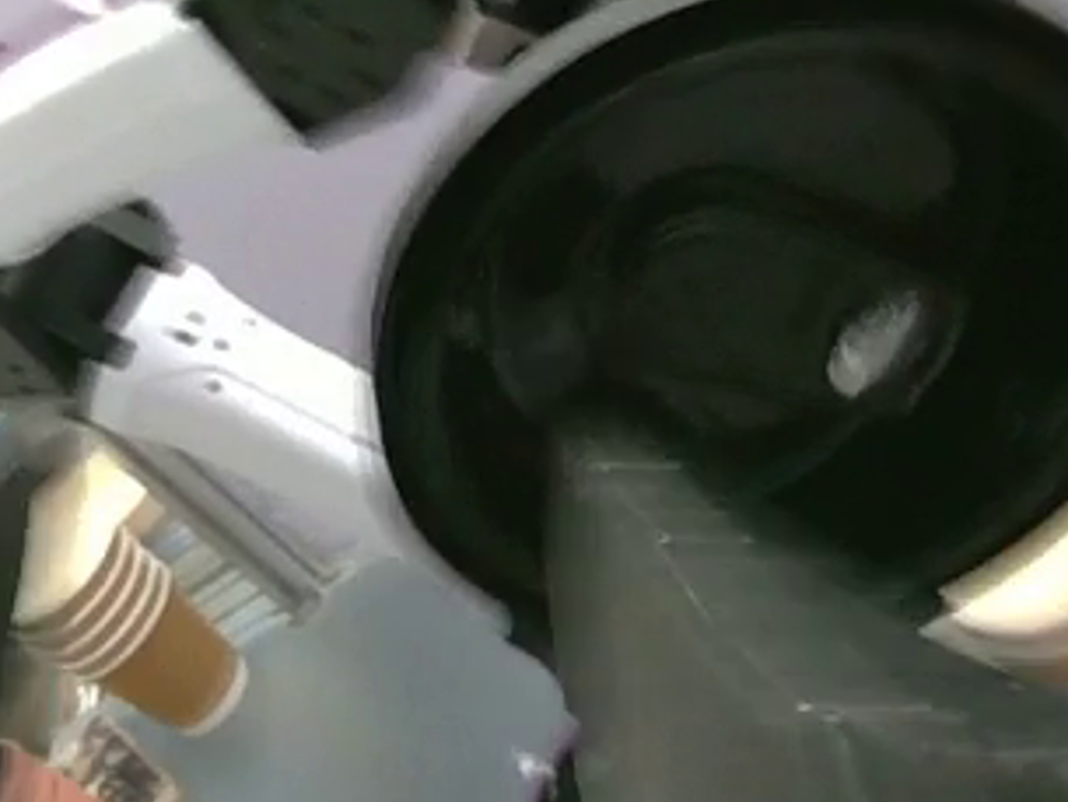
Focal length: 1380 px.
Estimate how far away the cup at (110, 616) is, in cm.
83.6
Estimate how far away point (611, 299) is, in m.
0.15
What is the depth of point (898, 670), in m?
0.08
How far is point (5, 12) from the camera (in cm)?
78.5
